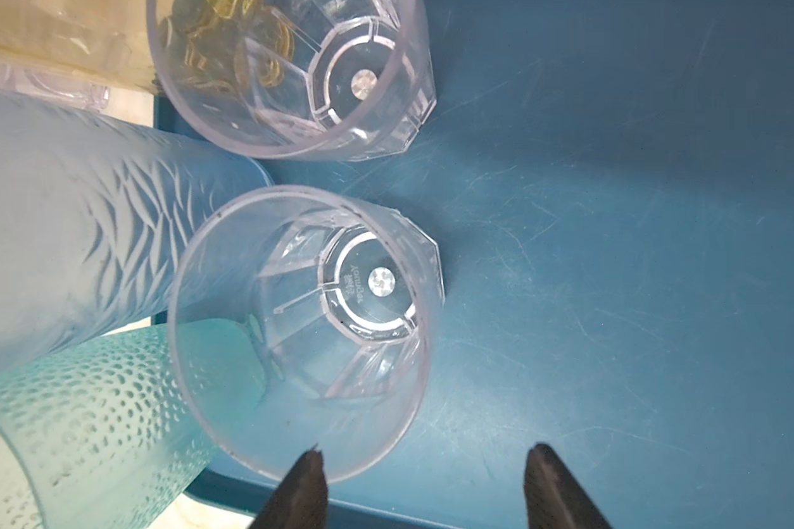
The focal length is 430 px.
Pushed sideways the short way to the frame's border, which border does the tray located at x=722, y=173 hit, right or left?
Answer:
Right
Suppose a sheet of paper hides the photo's right half. Would most of the tray located at x=722, y=173 be hidden?
Answer:
Yes
